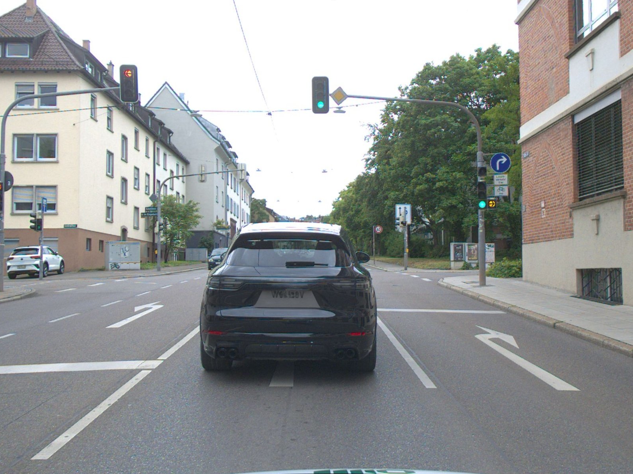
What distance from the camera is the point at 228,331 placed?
655 cm

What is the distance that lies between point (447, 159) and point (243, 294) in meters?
42.2

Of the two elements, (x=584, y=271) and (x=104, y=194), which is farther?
(x=104, y=194)

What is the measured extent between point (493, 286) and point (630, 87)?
7.18 m

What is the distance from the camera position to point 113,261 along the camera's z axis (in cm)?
3798

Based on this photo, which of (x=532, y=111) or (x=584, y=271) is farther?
(x=532, y=111)

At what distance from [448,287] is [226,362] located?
14.1 m

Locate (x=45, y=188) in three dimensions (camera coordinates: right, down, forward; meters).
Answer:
(-15.66, -2.68, 37.28)

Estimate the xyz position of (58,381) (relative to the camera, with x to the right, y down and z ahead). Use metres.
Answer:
(-2.78, 1.48, 6.95)

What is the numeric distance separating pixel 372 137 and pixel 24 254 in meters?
30.4

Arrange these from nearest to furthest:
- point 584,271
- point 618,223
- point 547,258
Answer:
point 618,223, point 584,271, point 547,258

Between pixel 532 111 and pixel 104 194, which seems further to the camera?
pixel 104 194

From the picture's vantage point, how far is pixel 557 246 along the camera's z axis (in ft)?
56.2

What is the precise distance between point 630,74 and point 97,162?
3400 cm

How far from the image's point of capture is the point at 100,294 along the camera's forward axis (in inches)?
765

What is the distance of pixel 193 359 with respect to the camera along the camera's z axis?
26.2ft

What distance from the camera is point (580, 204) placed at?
15.4 m

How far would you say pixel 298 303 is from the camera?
6.48m

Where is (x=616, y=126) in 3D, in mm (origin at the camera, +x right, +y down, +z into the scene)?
(6715, -2362, 14124)

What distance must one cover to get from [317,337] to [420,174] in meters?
40.2

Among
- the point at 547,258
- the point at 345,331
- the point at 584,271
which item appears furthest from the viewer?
the point at 547,258

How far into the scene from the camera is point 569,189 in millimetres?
16385

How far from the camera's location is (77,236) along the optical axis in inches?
1462
